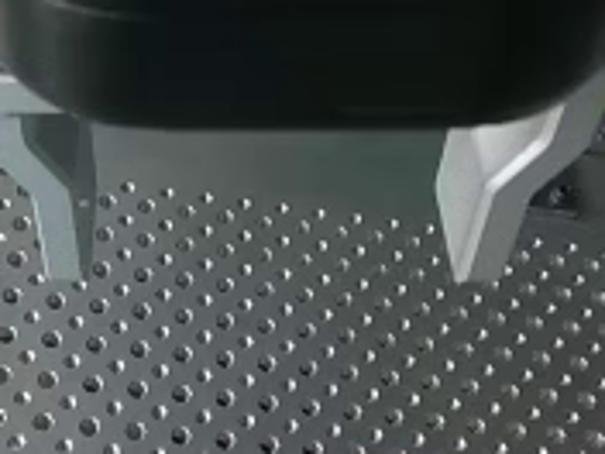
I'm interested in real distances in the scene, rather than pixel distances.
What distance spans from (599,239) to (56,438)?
0.316 m

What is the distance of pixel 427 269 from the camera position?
0.542 meters

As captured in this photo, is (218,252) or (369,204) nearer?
(218,252)

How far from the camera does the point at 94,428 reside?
44.6 cm

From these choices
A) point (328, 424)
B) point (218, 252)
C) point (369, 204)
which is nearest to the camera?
point (328, 424)

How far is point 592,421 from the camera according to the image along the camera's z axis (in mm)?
520

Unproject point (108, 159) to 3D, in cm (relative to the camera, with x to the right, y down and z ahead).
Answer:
(-9.8, -3.4, 52.2)

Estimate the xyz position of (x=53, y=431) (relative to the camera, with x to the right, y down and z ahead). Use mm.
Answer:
(-105, 87, 435)

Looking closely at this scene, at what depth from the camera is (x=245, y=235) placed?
20.52 inches

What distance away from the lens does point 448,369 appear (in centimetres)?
51.2

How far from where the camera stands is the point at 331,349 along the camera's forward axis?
49.9cm

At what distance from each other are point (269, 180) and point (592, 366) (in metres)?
0.185

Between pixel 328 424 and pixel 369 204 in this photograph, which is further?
pixel 369 204

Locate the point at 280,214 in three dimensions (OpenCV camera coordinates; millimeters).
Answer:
(-11, -6, 535)

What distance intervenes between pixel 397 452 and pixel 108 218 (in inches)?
6.86

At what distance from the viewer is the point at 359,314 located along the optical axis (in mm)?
515

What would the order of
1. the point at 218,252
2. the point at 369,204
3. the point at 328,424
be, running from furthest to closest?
the point at 369,204, the point at 218,252, the point at 328,424

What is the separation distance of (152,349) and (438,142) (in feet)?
0.709

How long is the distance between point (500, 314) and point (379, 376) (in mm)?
79

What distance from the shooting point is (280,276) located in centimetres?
51.4

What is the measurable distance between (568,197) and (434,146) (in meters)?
0.079

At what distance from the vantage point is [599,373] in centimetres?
53.7
